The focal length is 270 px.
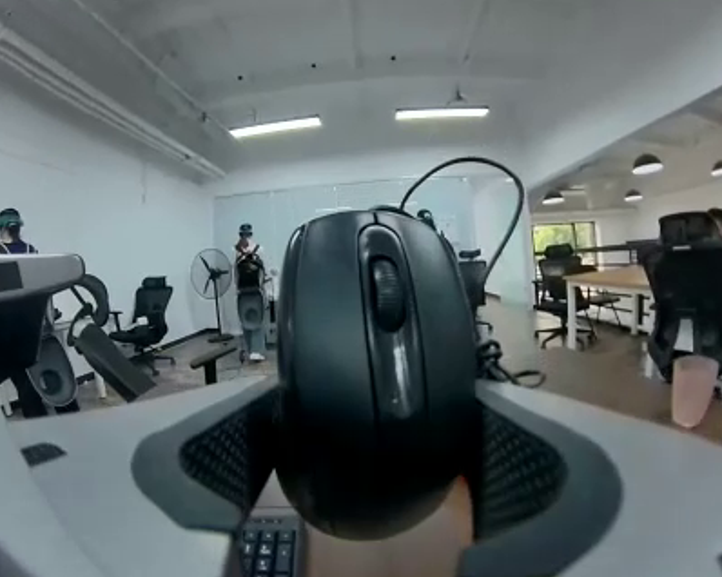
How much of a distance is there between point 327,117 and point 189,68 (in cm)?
218.2

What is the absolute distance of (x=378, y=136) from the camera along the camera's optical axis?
395.9 centimetres

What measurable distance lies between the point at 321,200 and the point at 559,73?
3.868 m

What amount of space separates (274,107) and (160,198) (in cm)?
213.2

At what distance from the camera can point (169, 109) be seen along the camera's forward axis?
290.5cm

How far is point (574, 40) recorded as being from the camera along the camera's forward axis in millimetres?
1903

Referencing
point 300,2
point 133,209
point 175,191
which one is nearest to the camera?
point 300,2

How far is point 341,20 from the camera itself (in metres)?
2.112

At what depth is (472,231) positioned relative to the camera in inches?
157.73

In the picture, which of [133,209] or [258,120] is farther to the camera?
[258,120]

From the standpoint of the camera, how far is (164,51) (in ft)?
6.826

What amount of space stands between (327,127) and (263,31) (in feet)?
6.331

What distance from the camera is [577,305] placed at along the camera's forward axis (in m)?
2.250

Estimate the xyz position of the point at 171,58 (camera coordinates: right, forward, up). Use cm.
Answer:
(-232.8, 222.0, 264.6)

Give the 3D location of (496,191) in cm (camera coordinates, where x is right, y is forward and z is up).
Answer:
(223.8, 404.6, 155.4)

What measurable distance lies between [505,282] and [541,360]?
4368mm

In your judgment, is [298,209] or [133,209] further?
[298,209]

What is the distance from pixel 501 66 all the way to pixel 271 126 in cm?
321.0

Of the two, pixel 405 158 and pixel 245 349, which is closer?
pixel 245 349

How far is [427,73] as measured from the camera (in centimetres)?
281.4

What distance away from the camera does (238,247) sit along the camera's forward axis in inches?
116.94

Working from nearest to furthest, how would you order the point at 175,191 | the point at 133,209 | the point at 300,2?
the point at 300,2, the point at 133,209, the point at 175,191

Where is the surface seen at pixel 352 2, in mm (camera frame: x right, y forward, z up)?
(-103, 1872, 2820)
